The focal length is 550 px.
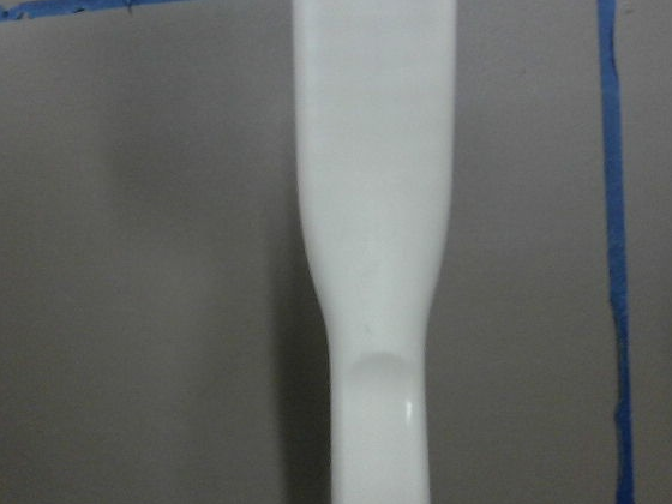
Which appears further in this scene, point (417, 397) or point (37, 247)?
point (37, 247)

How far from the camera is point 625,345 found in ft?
1.035

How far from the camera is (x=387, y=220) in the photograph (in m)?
0.135

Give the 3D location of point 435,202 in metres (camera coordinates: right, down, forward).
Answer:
(0.024, -0.012, 0.137)

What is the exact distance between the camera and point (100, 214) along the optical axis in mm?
331

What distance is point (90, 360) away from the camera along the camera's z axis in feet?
1.103

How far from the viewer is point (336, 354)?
139 mm

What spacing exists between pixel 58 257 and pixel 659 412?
362mm

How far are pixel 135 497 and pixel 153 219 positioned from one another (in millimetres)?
171

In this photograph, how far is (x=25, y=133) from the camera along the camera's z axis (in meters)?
0.330

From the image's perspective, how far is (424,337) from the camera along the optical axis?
0.141 m

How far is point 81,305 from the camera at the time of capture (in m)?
0.335

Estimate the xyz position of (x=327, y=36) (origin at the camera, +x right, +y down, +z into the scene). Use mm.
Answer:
(-2, -52, 134)

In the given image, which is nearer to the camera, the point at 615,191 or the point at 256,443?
the point at 615,191

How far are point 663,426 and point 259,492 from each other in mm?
235

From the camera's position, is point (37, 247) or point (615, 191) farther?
point (37, 247)

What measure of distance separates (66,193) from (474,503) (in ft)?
0.995

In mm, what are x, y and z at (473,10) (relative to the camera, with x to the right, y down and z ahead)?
(77, -135, 310)

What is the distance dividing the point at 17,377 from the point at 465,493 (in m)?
0.280

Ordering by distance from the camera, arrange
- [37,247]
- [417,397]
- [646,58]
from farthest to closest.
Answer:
1. [37,247]
2. [646,58]
3. [417,397]

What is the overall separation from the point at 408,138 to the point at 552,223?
208 millimetres

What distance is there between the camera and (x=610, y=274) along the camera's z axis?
31.4 cm

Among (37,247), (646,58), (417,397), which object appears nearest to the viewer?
(417,397)
